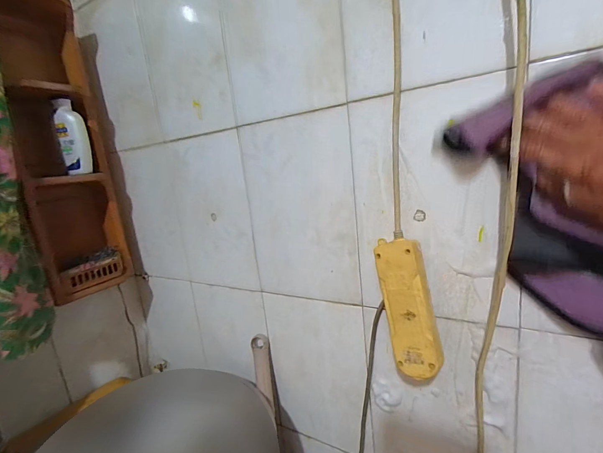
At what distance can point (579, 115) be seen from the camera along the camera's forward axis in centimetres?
28.4

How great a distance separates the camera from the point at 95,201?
655 millimetres

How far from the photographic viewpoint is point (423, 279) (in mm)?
376

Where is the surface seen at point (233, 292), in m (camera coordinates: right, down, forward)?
(-0.142, 0.138, 0.638)

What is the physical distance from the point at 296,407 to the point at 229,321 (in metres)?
0.214

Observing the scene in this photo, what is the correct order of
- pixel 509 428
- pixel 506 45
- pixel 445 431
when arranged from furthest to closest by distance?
pixel 445 431
pixel 509 428
pixel 506 45

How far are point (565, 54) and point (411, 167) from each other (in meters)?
0.175

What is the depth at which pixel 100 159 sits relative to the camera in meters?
0.643

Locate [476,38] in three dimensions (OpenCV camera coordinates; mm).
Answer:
(190, -203, 332)

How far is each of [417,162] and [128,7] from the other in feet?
1.966

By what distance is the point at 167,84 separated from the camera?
1.888 feet

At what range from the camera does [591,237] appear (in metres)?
0.300

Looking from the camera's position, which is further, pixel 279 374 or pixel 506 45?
pixel 279 374

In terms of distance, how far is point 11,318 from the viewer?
0.435m

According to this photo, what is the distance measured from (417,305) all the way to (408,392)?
7.41 inches

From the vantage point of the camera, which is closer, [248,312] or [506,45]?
[506,45]

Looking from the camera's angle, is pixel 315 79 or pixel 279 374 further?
pixel 279 374

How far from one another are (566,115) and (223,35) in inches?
18.31

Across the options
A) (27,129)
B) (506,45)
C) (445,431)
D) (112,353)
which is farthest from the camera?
(112,353)

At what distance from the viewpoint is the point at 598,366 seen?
13.22 inches

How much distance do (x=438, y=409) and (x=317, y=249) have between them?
0.293 m

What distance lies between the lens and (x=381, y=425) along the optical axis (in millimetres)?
505

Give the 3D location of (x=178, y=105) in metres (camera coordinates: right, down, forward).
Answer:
(-0.231, -0.226, 0.575)
